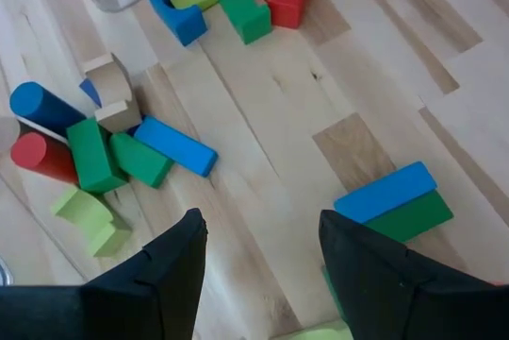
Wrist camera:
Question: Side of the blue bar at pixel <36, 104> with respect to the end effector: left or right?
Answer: Left.

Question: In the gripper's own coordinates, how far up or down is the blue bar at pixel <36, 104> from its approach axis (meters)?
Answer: 0.024 m up.

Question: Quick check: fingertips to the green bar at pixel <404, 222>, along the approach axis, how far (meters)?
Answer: 0.110 m.

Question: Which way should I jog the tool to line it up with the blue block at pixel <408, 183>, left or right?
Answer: Right.

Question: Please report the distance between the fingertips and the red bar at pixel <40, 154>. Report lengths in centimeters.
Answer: 20.8 cm.

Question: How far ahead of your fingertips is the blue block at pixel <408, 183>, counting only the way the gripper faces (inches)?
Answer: 4.9 in.

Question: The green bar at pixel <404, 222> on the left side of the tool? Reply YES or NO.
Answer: NO.

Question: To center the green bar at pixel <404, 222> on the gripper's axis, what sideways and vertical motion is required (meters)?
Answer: 0.120 m to the right / 0.059 m down.

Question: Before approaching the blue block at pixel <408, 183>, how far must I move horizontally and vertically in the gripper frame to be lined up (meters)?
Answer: 0.126 m to the right / 0.034 m down.

